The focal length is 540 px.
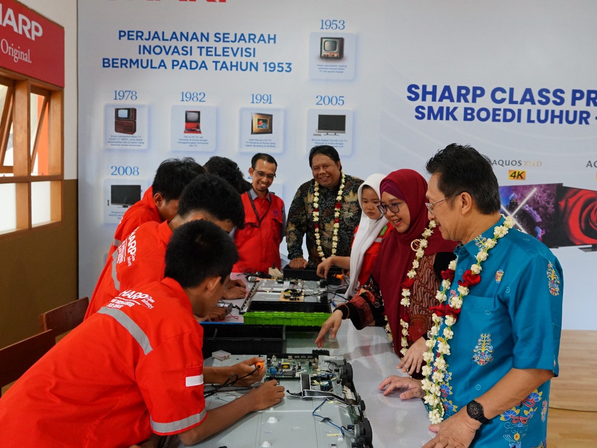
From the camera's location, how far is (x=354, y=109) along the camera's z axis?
536 cm

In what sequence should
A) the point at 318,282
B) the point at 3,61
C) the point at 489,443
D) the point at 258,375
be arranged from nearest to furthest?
the point at 489,443
the point at 258,375
the point at 318,282
the point at 3,61

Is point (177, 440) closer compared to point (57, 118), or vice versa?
point (177, 440)

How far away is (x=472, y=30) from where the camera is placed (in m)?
5.28

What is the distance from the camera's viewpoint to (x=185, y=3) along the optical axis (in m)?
5.25

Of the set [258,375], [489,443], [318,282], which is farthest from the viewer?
[318,282]

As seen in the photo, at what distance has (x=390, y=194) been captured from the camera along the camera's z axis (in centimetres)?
220

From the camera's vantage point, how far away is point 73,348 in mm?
1306

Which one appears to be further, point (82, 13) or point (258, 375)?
point (82, 13)

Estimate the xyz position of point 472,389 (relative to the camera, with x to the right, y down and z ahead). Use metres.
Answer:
(0.47, 0.44, 1.45)

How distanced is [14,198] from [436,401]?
13.7ft

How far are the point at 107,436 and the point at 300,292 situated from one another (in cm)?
143

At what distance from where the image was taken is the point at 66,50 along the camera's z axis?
5113mm

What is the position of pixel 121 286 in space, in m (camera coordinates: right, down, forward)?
(-0.61, 0.22, 1.85)

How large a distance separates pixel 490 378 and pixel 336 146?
4.11 meters

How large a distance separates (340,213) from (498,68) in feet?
8.76

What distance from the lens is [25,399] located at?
1.25 meters

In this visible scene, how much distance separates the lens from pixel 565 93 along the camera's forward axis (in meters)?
5.33

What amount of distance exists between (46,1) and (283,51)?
215cm

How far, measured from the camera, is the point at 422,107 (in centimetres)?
535

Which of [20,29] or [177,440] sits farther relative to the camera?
[20,29]

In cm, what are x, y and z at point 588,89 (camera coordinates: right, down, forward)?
(285, -132, 532)

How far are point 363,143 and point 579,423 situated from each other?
306 cm
